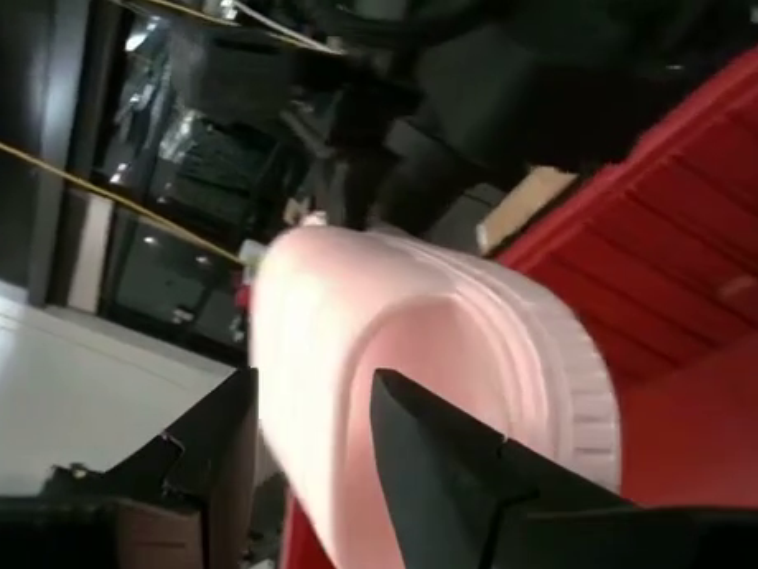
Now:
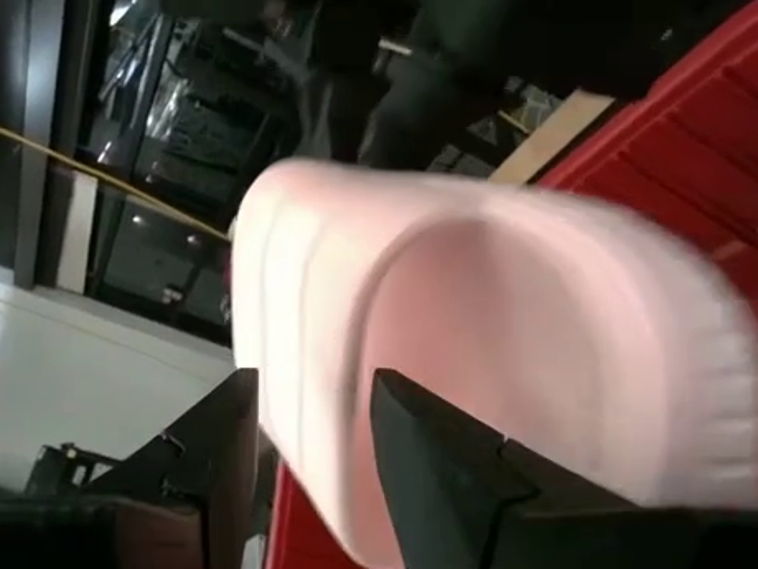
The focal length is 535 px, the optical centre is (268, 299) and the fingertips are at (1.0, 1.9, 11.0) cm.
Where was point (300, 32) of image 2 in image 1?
[320, 112]
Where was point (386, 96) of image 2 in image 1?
[396, 168]
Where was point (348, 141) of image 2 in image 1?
[359, 208]
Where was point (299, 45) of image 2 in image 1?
[318, 123]
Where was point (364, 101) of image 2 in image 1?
[376, 176]
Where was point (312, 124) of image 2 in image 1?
[326, 185]
